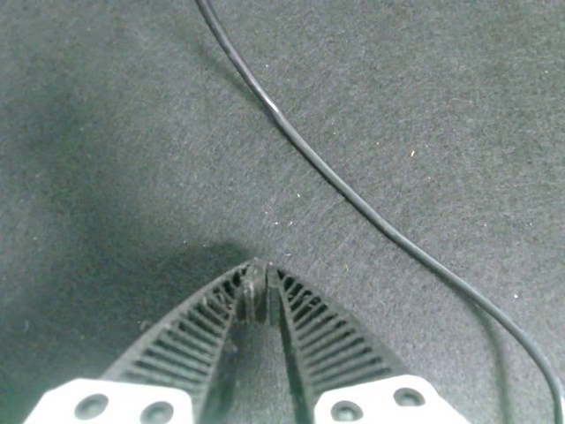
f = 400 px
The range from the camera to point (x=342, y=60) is 5.8 inches.
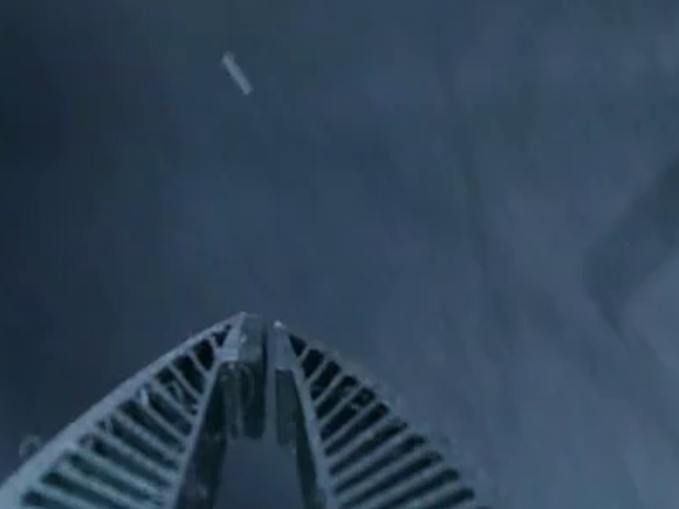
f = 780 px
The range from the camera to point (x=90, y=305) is 12.3 inches.
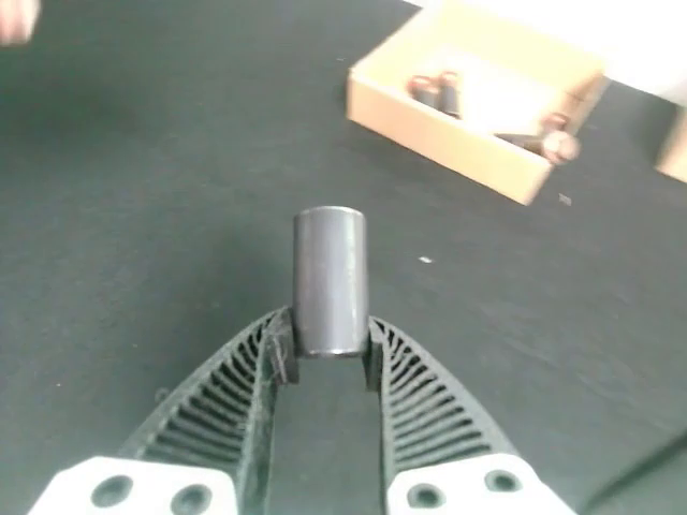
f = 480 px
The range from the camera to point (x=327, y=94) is 16.2 inches.
